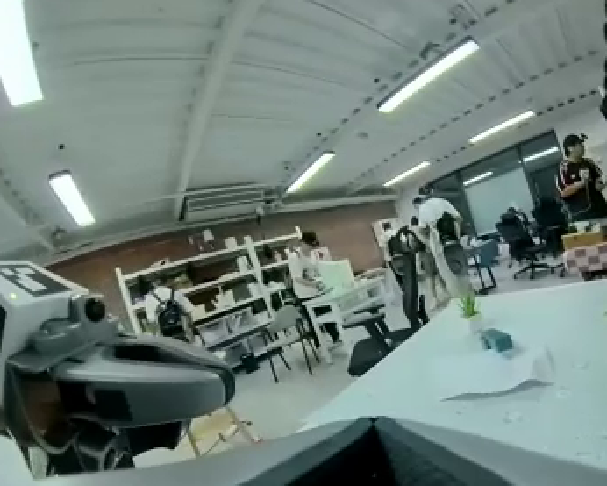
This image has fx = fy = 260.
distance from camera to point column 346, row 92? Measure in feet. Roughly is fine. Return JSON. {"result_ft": 10}
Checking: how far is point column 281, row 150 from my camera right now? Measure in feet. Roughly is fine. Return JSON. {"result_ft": 13}
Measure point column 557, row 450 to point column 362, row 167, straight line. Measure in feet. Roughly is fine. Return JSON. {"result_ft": 18}
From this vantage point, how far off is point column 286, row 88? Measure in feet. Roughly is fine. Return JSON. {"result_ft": 9}
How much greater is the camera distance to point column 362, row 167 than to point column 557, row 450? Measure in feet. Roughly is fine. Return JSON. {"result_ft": 17}
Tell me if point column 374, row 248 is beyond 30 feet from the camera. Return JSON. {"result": false}
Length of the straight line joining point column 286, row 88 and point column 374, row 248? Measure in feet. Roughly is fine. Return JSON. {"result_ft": 12}
